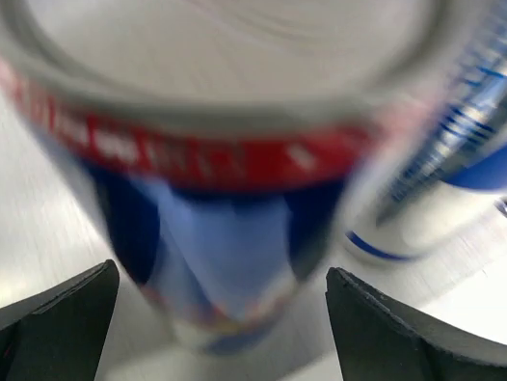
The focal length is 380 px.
What's the distance from the claw tips to the can located at (484,149)? 9.6cm
